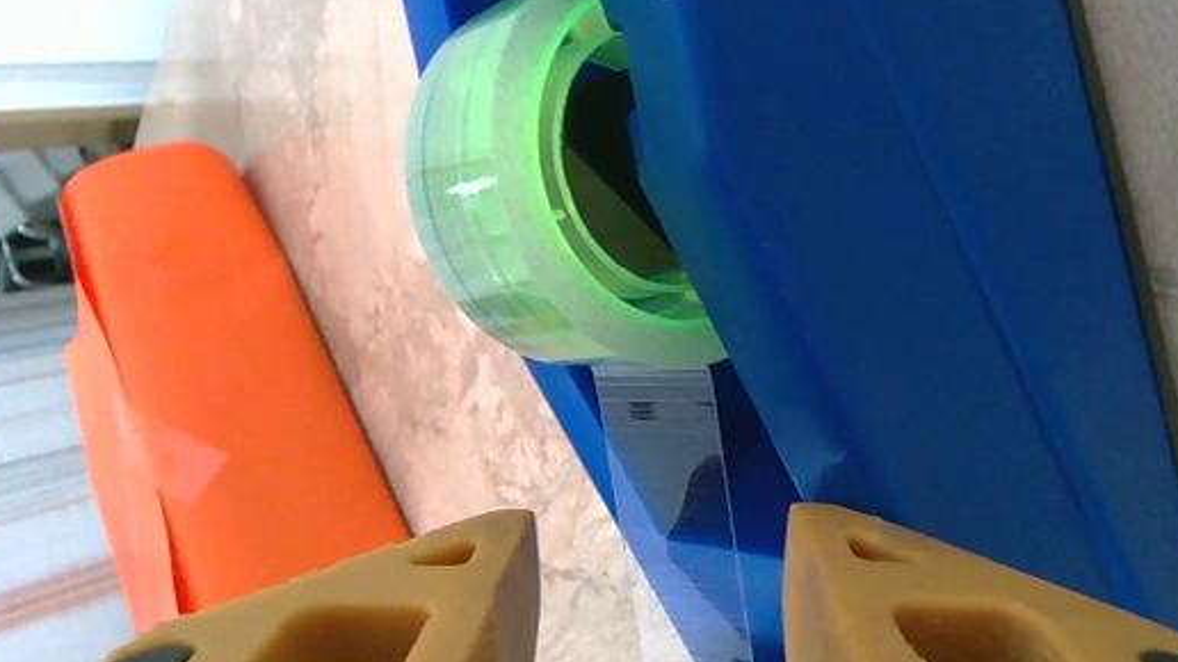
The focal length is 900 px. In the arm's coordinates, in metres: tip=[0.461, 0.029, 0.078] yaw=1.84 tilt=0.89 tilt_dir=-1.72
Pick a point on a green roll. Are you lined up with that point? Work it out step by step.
Green roll: at (544, 256)
Going straight down, the gripper lands at: (745, 512)
Error right in the image ≈ -0.003 m
Error up in the image ≈ 0.032 m
Image right, in the arm's axes = (cos(yaw), sin(yaw)) = (cos(1.84), sin(1.84)) = (-0.266, 0.964)
Image up, in the arm's axes = (-sin(yaw), cos(yaw)) = (-0.964, -0.266)
Move = error right × image right + error up × image up = -0.003 × (-0.266, 0.964) + 0.032 × (-0.964, -0.266) = (-0.030, -0.011) m
Goal = tip + move = (0.461, 0.029) + (-0.030, -0.011) = (0.431, 0.018) m
Distance to move = √((-0.030)² + (-0.011)²) = 0.032 m
Lined up (within 0.02 m)? 0.032 ≥ 0.02, so no
